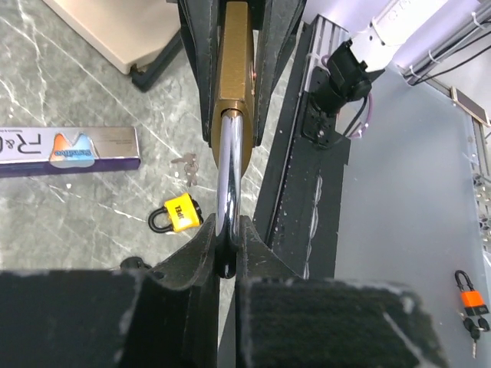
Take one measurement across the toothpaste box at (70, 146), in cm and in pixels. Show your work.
Actual span ≈ 5.7 cm
Opposite edges: (70, 127), (70, 172)
Span in the image = 172 - 127 = 45 px
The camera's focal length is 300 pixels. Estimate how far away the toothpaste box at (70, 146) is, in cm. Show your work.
Depth = focal length * actual span / span in the image = 300 * 5.7 / 45 = 38.0 cm
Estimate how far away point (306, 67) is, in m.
0.666
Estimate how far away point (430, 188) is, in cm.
66.6
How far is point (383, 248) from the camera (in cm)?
54.6
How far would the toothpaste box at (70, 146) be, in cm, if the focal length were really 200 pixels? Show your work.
Depth = focal length * actual span / span in the image = 200 * 5.7 / 45 = 25.3 cm
